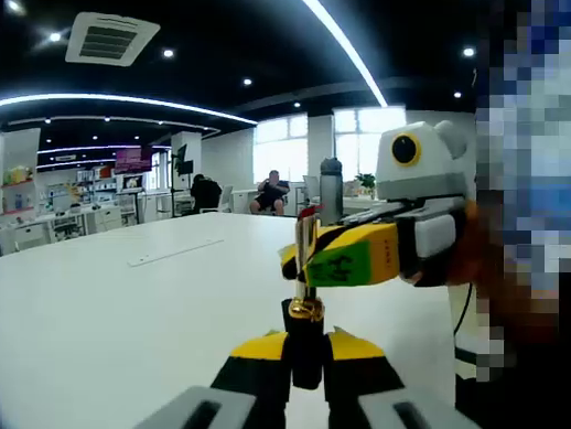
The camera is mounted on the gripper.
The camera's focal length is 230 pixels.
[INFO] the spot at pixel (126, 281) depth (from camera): 35 centimetres
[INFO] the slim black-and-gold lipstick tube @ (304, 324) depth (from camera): 10 centimetres
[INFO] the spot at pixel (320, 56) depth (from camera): 279 centimetres
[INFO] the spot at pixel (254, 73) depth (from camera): 332 centimetres
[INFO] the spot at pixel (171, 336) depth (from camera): 21 centimetres
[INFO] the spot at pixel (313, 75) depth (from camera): 338 centimetres
